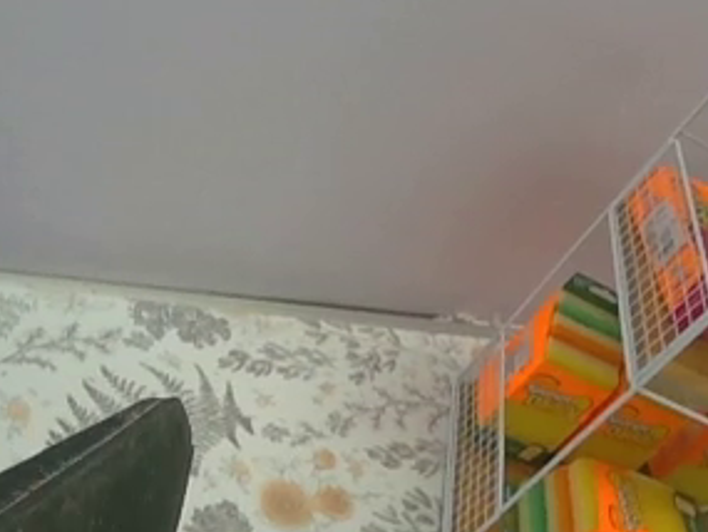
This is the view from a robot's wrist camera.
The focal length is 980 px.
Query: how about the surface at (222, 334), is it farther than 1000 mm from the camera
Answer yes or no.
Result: no
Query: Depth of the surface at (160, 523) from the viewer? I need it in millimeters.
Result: 142 mm
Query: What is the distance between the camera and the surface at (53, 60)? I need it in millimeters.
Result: 640 mm
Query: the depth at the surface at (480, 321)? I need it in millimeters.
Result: 954 mm
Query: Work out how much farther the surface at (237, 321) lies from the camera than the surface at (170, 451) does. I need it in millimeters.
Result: 672 mm
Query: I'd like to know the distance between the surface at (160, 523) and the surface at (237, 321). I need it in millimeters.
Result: 679 mm
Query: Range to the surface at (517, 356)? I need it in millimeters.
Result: 807 mm
